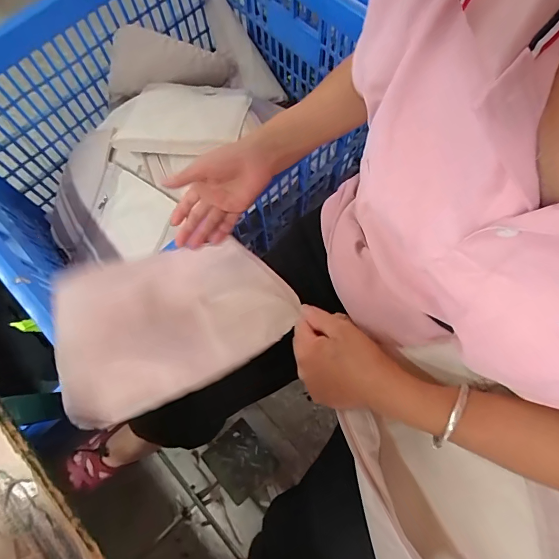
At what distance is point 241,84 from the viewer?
1056mm

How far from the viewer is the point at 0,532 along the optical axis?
29.6 centimetres

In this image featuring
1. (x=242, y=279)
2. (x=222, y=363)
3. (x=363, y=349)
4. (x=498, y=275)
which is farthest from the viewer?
(x=242, y=279)

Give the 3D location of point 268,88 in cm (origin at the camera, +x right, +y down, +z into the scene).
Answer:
(-3.1, -52.2, 108.7)

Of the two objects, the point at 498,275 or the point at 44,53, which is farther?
the point at 44,53

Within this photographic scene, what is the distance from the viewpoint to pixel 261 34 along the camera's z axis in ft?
3.503

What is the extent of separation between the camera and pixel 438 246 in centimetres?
27.8

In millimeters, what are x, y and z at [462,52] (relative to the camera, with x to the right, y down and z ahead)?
(98, -121, 212)

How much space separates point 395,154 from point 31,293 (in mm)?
594

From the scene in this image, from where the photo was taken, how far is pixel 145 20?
38.20 inches

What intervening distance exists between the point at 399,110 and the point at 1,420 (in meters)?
0.384

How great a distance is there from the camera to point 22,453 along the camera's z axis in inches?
12.41

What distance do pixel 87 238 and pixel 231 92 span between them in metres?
0.492

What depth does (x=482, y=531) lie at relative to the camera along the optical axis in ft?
1.324

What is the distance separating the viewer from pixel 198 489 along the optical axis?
0.965m

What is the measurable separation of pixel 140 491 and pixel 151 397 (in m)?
0.746

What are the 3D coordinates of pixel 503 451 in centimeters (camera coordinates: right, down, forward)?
(19.2, 14.8, 34.0)

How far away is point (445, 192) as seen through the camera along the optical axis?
0.253m

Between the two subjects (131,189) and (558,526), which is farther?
(131,189)

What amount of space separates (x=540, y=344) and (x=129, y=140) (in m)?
0.857

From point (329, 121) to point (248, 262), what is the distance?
0.210 m

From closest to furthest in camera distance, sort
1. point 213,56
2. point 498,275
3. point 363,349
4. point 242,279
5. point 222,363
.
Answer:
1. point 498,275
2. point 363,349
3. point 222,363
4. point 242,279
5. point 213,56

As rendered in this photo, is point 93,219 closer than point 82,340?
No
